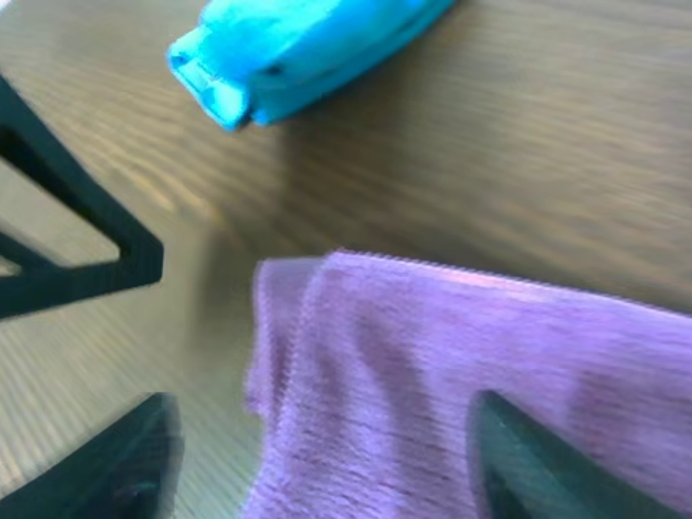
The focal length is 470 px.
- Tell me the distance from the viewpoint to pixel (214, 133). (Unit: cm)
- 29.5 cm.
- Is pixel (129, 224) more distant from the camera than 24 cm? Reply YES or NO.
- NO.
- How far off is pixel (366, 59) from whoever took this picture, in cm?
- 26.7 cm.
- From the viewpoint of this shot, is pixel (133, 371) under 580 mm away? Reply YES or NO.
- YES.
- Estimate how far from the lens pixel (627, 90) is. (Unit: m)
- 0.220 m.
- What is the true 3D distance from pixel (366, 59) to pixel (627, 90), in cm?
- 13.1 cm.
